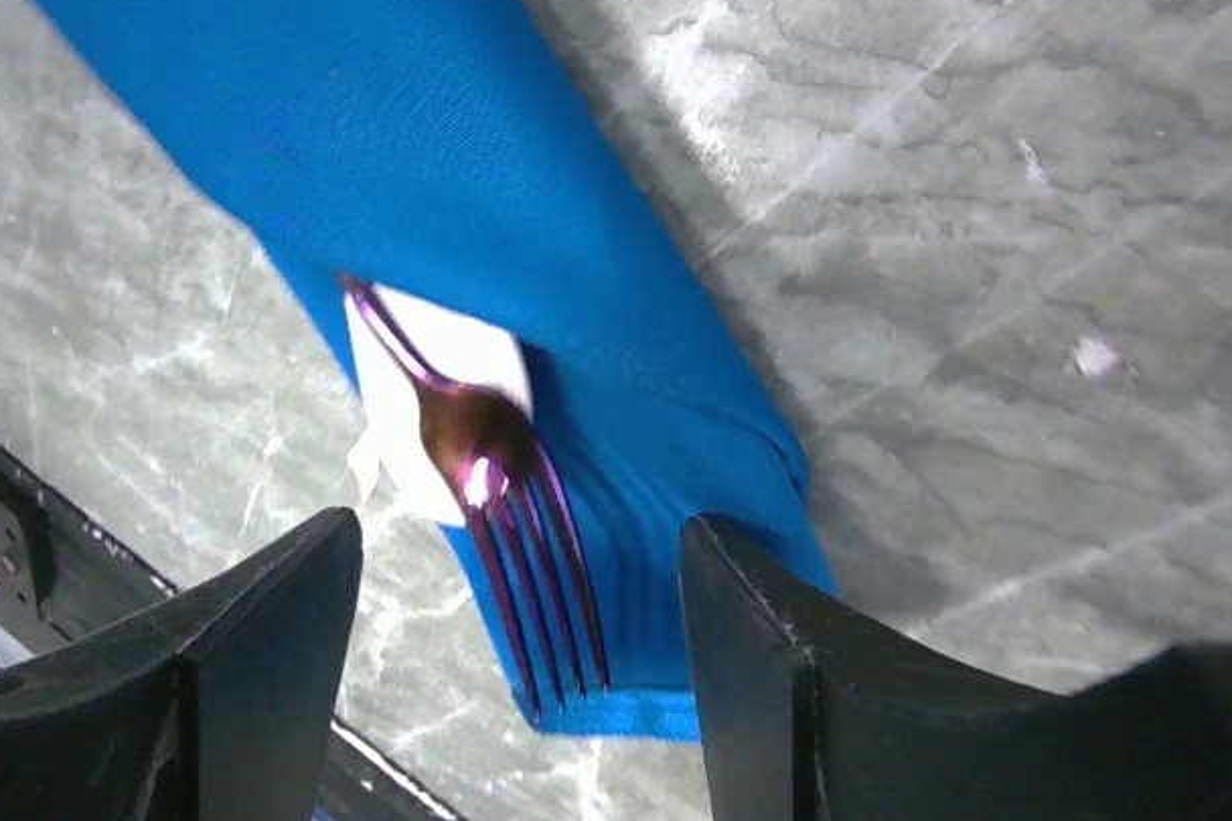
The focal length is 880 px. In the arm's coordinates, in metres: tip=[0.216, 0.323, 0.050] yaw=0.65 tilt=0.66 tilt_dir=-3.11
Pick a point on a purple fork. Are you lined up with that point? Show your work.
Purple fork: at (483, 444)
Spot straight below the gripper: (543, 510)
Gap right in the picture ≈ -0.012 m
Gap up in the picture ≈ 0.010 m
Picture right, in the arm's axes = (cos(yaw), sin(yaw)) = (cos(0.65), sin(0.65)) = (0.796, 0.605)
Picture up, in the arm's axes = (-sin(yaw), cos(yaw)) = (-0.605, 0.796)
Move = gap right × picture right + gap up × picture up = -0.012 × (0.796, 0.605) + 0.010 × (-0.605, 0.796) = (-0.016, 0.001) m
Target = tip + move = (0.216, 0.323) + (-0.016, 0.001) = (0.200, 0.324) m
Length of the move = √((-0.016)² + 0.001²) = 0.016 m
Lined up (within 0.02 m)? 0.016 < 0.02, so yes
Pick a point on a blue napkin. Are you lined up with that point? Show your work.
Blue napkin: at (333, 67)
Spot straight below the gripper: (543, 510)
Gap right in the picture ≈ -0.040 m
Gap up in the picture ≈ 0.070 m
Picture right, in the arm's axes = (cos(yaw), sin(yaw)) = (cos(0.65), sin(0.65)) = (0.796, 0.605)
Picture up, in the arm's axes = (-sin(yaw), cos(yaw)) = (-0.605, 0.796)
Move = gap right × picture right + gap up × picture up = -0.040 × (0.796, 0.605) + 0.070 × (-0.605, 0.796) = (-0.074, 0.032) m
Target = tip + move = (0.216, 0.323) + (-0.074, 0.032) = (0.142, 0.355) m
Length of the move = √((-0.074)² + 0.032²) = 0.081 m
Lined up (within 0.02 m)? 0.081 ≥ 0.02, so no
